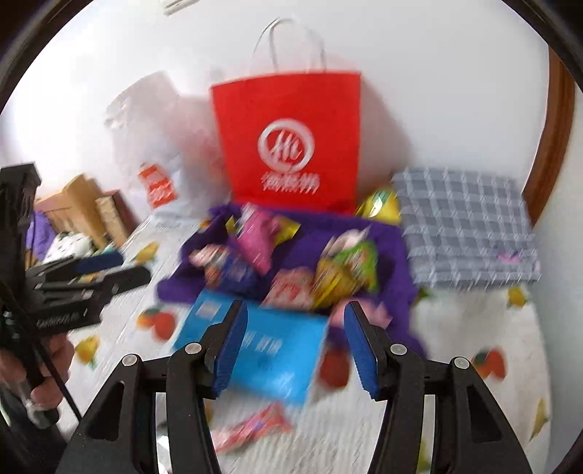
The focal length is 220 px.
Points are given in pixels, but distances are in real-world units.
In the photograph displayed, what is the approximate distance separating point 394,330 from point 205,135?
454mm

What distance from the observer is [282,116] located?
28.5cm

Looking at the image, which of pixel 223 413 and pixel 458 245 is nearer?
pixel 223 413

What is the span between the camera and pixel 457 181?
345 mm

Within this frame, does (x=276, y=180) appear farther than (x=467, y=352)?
Yes

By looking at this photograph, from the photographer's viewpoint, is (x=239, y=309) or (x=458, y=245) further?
(x=458, y=245)

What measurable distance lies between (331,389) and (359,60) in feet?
1.61

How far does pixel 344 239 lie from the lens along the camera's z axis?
0.33 meters

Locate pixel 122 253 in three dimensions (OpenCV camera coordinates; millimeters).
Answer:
(-188, 7, 189)

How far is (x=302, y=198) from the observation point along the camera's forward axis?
0.38 m

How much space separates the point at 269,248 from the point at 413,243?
0.22 metres

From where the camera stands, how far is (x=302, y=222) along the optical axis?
397 millimetres

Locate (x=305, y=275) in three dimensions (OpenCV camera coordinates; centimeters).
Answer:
(1.3, 3.9, 31.4)

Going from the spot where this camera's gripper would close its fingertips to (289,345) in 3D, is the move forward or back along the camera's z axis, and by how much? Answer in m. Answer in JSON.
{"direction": "forward", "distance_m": 0.071}

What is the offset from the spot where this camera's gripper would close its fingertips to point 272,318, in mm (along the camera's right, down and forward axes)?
(-26, 37, 94)

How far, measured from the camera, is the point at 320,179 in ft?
1.14

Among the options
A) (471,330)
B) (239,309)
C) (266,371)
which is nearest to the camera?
(239,309)

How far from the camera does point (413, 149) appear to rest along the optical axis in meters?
0.37

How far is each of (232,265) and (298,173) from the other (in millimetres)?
178

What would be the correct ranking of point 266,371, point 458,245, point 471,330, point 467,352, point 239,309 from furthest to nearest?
point 458,245
point 471,330
point 467,352
point 266,371
point 239,309

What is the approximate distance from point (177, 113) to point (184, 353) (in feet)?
1.32

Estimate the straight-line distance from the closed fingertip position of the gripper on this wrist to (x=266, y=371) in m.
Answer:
0.10

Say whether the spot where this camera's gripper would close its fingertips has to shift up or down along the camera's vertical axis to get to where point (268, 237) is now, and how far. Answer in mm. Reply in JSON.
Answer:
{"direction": "up", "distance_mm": 52}

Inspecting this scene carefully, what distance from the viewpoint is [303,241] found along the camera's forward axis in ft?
1.25

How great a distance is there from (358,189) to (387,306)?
27.4cm

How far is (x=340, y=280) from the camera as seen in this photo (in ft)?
0.88

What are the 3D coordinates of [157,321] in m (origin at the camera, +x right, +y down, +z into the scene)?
(-0.214, 0.112, 0.284)
